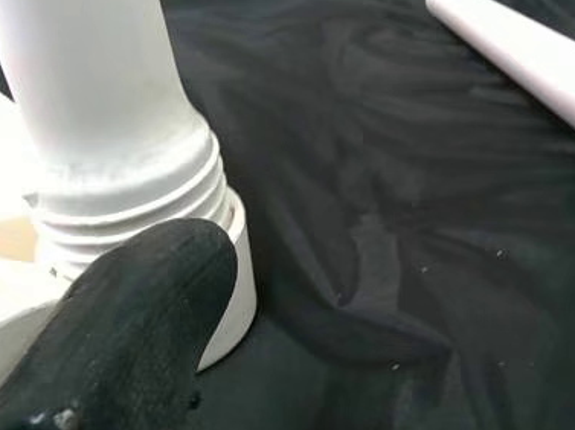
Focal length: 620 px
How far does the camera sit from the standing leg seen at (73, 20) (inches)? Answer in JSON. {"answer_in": 5.2}
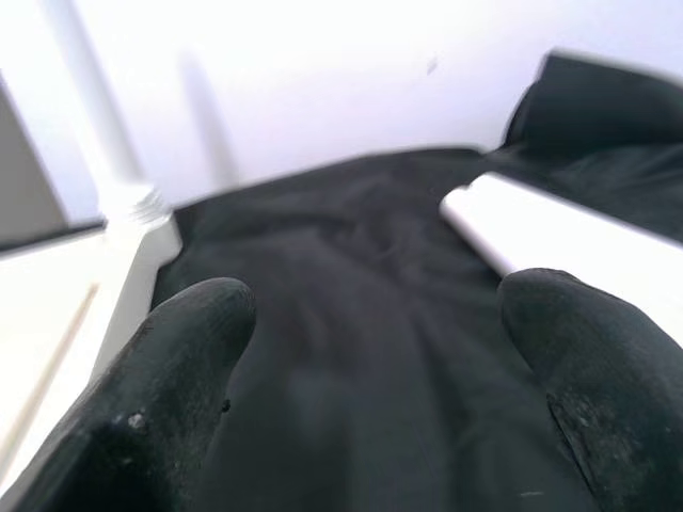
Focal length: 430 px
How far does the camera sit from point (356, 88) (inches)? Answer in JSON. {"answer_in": 19.6}
